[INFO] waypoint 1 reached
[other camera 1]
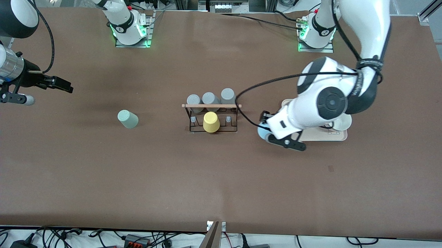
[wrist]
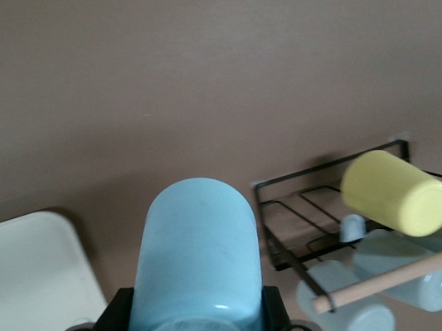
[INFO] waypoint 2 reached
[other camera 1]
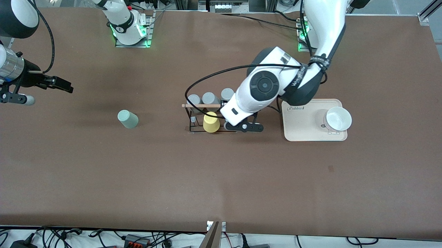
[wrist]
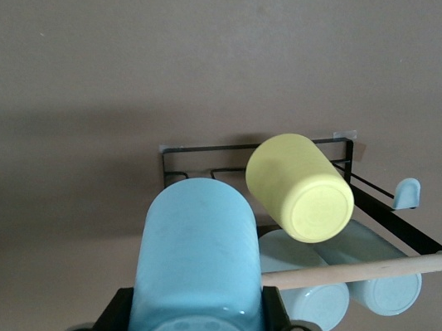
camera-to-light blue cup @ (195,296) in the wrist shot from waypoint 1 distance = 113 mm
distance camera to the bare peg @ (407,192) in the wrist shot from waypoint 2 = 246 mm
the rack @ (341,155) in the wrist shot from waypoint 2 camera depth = 406 mm
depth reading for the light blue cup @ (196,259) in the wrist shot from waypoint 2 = 126 mm
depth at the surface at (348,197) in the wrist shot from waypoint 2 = 236 mm
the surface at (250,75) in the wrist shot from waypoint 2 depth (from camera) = 362 mm
